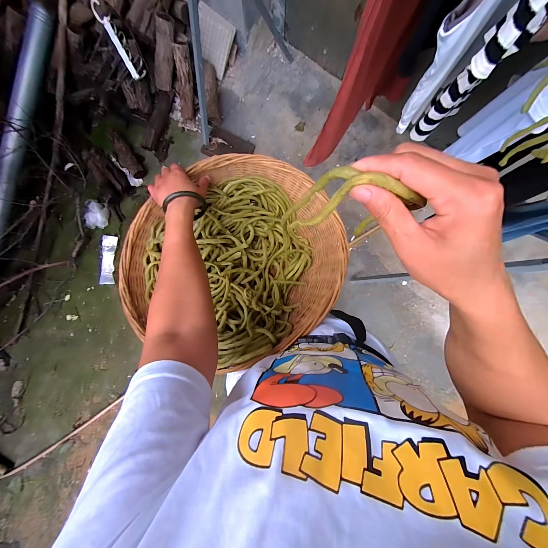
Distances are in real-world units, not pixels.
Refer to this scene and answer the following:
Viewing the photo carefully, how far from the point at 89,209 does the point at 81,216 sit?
2.63 inches

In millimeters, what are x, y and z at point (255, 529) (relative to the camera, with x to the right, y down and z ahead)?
(-10, 141, 133)

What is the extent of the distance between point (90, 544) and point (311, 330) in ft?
1.088

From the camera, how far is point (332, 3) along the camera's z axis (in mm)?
1227

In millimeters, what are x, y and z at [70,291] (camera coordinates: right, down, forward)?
(-1300, 112, 1535)

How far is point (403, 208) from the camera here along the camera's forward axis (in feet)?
0.528

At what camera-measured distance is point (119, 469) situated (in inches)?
6.61

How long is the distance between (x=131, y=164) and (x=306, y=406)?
1731 mm

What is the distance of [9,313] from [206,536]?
2.200 metres

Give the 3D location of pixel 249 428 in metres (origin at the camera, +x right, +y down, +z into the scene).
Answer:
(-0.018, 0.115, 0.178)

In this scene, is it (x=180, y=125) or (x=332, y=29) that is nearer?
(x=332, y=29)

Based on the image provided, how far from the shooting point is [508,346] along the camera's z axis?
19.4 centimetres

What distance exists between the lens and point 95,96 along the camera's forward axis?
1524 millimetres

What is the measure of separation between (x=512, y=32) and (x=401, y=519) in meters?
0.744

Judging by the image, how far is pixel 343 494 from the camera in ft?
0.498

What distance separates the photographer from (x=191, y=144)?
1.525 metres

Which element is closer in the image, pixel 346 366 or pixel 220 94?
pixel 346 366

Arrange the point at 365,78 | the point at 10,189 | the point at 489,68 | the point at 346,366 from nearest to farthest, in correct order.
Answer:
1. the point at 346,366
2. the point at 489,68
3. the point at 365,78
4. the point at 10,189

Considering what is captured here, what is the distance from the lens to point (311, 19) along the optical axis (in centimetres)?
133.9

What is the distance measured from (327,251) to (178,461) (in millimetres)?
414

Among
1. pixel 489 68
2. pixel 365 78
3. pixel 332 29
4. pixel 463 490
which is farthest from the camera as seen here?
pixel 332 29

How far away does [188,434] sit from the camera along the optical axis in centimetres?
19.6

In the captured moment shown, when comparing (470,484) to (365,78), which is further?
(365,78)
